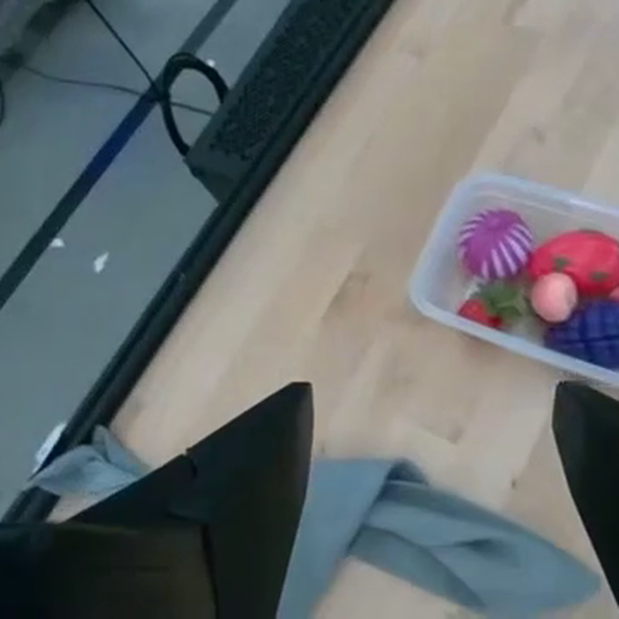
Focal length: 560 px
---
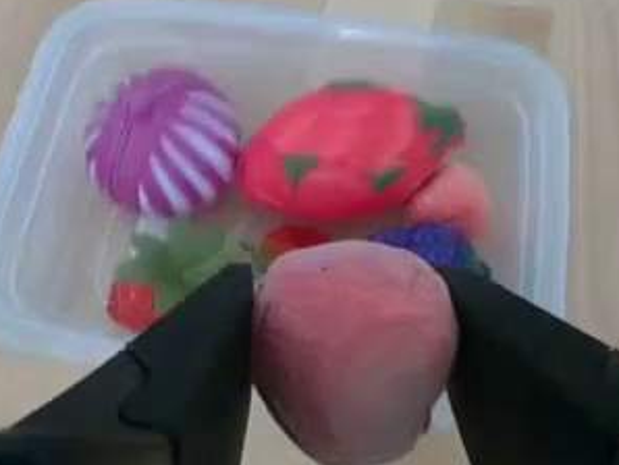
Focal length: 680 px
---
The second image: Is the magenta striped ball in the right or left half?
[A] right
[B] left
B
